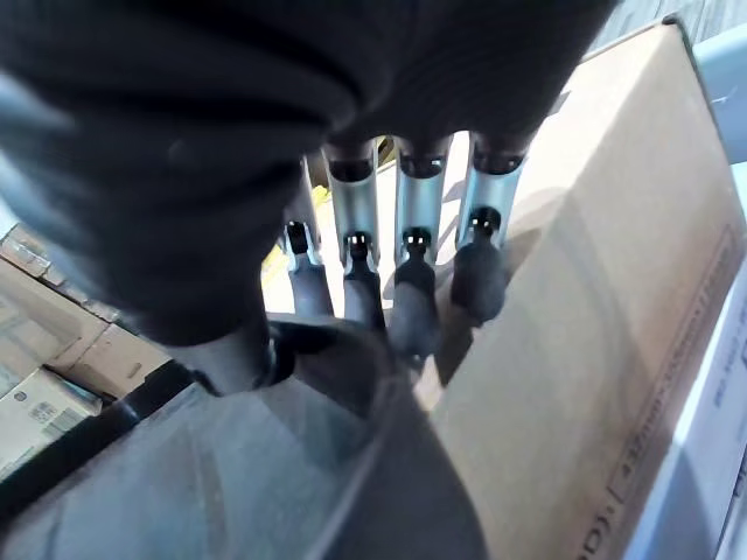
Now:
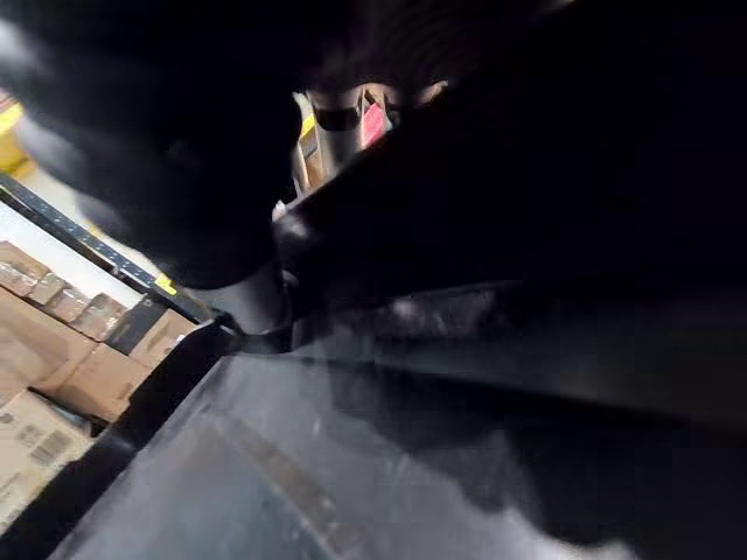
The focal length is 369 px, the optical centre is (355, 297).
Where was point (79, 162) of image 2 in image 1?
on the gripper
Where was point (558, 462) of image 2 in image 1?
on the gripper
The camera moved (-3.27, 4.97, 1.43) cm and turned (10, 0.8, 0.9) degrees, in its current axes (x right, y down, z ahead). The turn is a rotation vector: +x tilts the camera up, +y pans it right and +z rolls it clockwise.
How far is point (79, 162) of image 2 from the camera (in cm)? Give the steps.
Same point in image 1: it moves with the camera, so can't triangulate
Depth ≈ 5.6 cm
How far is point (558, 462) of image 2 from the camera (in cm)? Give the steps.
Same point in image 1: it moves with the camera, so can't triangulate
Depth ≈ 5.8 cm
